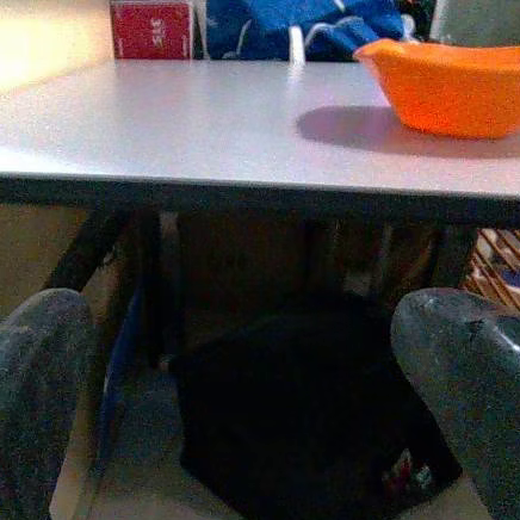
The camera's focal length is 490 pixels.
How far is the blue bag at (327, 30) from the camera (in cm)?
92.2
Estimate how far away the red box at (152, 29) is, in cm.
93.1
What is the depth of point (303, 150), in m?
0.342
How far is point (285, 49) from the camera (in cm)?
85.8
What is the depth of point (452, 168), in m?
0.308
